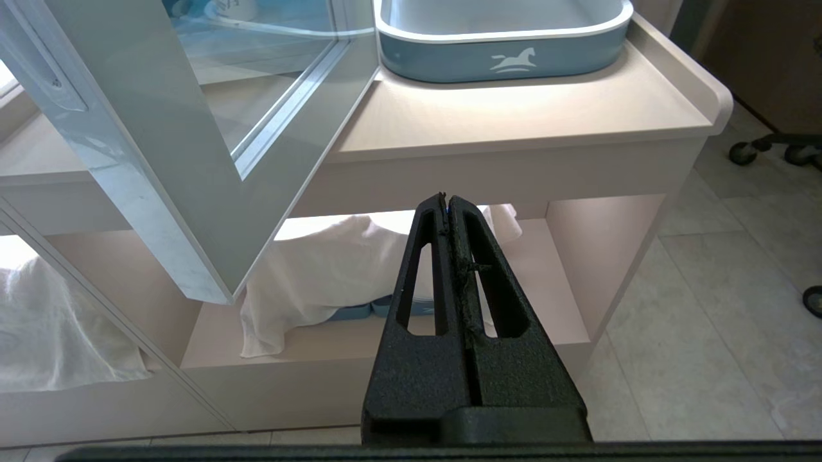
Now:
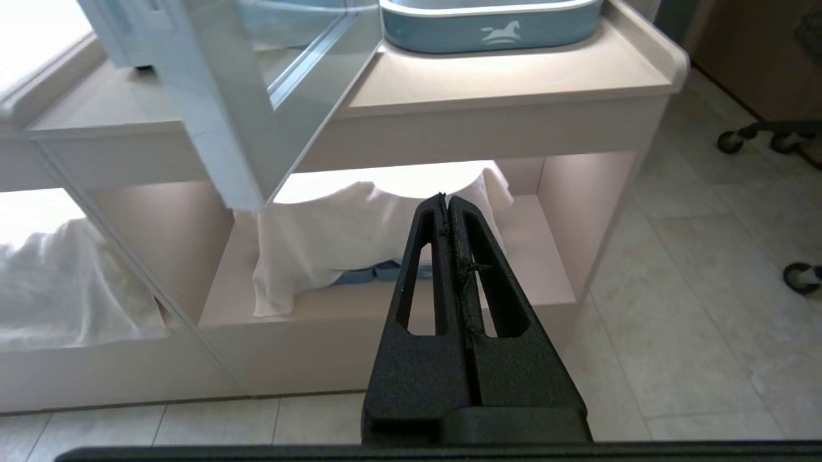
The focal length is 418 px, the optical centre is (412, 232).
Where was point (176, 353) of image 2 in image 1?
[159, 393]
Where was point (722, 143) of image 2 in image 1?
[734, 154]
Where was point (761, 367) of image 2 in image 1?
[782, 399]
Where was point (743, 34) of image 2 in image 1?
[755, 40]
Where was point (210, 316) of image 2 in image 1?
[194, 355]
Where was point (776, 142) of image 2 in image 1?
[790, 154]
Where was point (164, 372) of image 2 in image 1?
[147, 411]
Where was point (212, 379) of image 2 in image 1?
[199, 416]
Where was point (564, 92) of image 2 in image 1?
[590, 134]
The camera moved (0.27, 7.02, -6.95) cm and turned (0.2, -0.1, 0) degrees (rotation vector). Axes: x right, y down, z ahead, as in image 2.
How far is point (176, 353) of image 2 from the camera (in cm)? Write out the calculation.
In image 1: (159, 393)
Lens distortion: small
Corrected for the turn = (159, 393) rotated by (-0.2, 0.1, 0) degrees = (160, 395)
Disparity in y = 395 − 353 = 42 px
Pixels from centre = 395 − 232 = 163 px
Depth = (focal length × move down − pixels from centre × move ahead) ÷ disparity = (418 × 7.02 − 163 × (-6.95)) ÷ 42 = (2934.36 − (-1132.85)) ÷ 42 = 4067.21 ÷ 42 = 96.8 cm
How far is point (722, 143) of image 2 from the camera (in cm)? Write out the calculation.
In image 1: (734, 154)
Lens distortion: small
Corrected for the turn = (734, 154) rotated by (-0.2, 0.1, 0) degrees = (735, 155)
Disparity in x = 735 − 722 = 13 px
Pixels from centre = 735 − 412 = 323 px
Depth = (focal length × move right − pixels from centre × move ahead) ÷ disparity = (418 × 0.27 − 323 × (-6.95)) ÷ 13 = (112.86 − (-2244.85)) ÷ 13 = 2357.71 ÷ 13 = 181.4 cm
